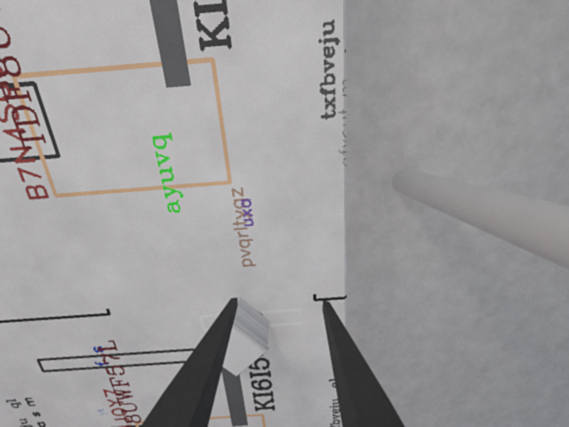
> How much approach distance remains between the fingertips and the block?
2.4 centimeters
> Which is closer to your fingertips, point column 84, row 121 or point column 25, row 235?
point column 84, row 121
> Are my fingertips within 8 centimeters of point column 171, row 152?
no
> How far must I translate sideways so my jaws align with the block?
2.3 centimeters to the left
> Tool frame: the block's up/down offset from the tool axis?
4.5 centimeters down
